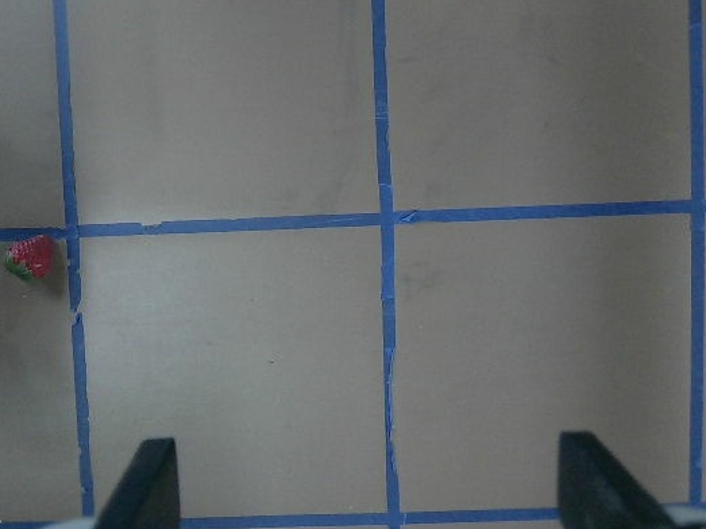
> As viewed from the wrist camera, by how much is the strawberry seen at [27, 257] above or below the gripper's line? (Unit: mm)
Up by 3 mm
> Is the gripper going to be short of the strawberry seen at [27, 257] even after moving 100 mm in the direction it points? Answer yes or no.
Yes
